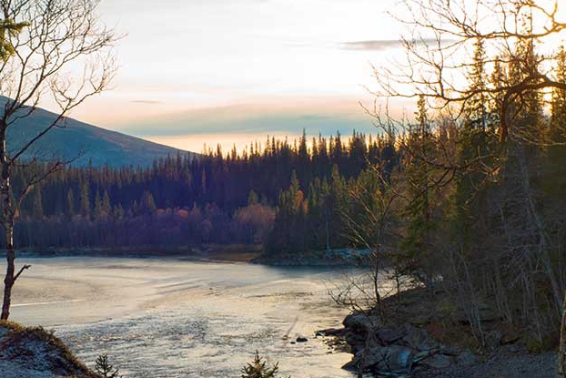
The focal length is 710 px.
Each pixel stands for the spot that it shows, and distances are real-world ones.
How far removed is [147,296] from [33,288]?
1113cm

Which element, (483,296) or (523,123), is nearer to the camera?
(523,123)

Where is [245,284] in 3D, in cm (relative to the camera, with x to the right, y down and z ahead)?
(-352, 851, 6298)

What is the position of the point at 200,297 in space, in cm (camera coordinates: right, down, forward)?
(-628, 815, 5271)

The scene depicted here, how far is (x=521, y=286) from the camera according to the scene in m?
39.9

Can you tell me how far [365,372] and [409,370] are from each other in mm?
2485

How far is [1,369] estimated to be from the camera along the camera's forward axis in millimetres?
14191

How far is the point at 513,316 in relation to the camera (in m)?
39.3

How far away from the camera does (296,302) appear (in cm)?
5175

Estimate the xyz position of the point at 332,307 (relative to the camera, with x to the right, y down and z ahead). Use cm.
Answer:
(324, 832, 5070)

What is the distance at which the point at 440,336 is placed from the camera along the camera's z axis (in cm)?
4040

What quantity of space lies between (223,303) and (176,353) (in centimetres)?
1798

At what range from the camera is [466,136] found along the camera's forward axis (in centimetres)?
1106

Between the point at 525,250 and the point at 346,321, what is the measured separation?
1109 centimetres

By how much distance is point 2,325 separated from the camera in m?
16.3

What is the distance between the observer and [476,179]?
41.1m

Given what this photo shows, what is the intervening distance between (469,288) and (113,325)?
63.5 feet

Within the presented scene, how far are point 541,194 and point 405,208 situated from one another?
6.79m

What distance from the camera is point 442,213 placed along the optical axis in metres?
45.1

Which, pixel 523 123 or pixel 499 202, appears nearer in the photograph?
pixel 523 123
